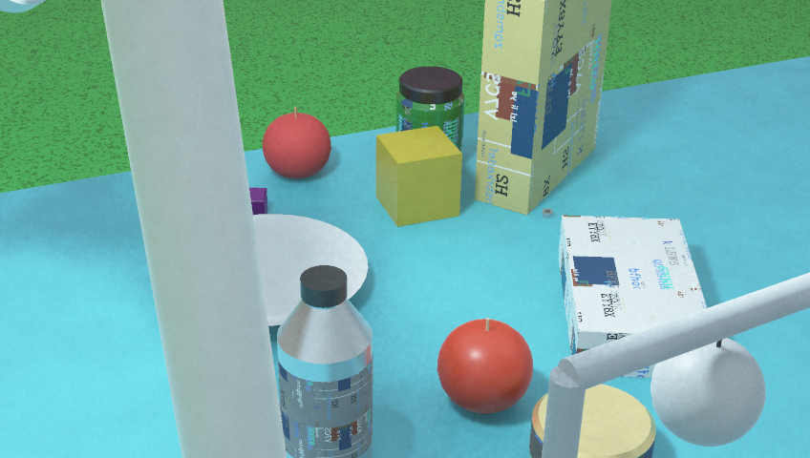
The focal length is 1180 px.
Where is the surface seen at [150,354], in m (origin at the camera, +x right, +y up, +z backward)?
(-0.199, -0.098, -0.925)

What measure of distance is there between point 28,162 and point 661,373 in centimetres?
259.1

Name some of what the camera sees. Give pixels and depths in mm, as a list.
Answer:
- box [418, 176]: 1076 mm

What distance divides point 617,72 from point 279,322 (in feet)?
8.44

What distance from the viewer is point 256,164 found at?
119.8 cm

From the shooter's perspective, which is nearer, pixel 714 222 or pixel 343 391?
pixel 343 391

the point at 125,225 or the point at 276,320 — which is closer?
the point at 276,320

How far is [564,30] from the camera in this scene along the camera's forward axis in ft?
3.50

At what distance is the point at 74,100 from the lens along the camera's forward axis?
3.13m

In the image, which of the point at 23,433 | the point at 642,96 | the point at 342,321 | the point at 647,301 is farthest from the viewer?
the point at 642,96

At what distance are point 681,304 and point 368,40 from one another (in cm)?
269.6

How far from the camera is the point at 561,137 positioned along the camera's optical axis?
1140mm

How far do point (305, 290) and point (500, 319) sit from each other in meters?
0.27

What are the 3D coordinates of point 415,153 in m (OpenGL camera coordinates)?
(0.010, 0.069, -1.078)

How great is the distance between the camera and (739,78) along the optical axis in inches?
55.24

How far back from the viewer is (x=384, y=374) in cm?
90.8

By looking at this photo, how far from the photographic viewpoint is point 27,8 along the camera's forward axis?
77.3 cm

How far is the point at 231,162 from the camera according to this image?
430mm
